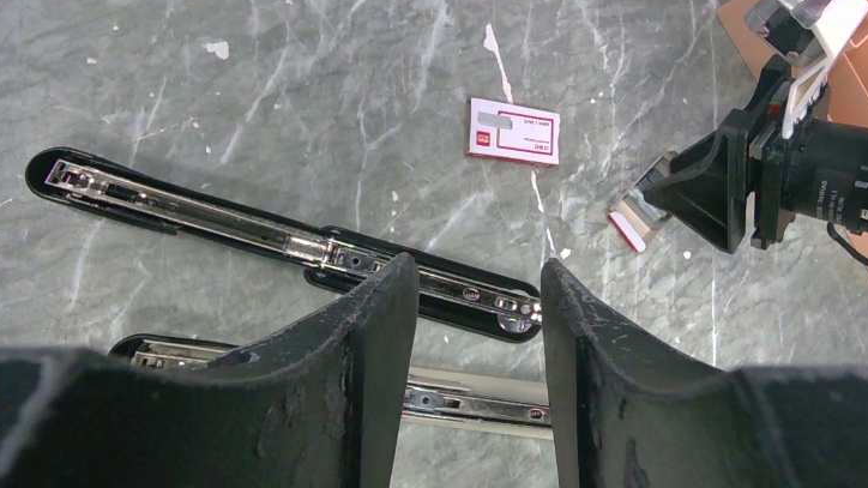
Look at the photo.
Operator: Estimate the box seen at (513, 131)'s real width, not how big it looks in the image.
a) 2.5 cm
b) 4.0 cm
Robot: b)
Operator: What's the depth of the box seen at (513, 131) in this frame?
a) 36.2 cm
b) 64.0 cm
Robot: a)
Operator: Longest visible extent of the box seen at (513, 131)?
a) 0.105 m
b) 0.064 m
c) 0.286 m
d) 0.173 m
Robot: b)
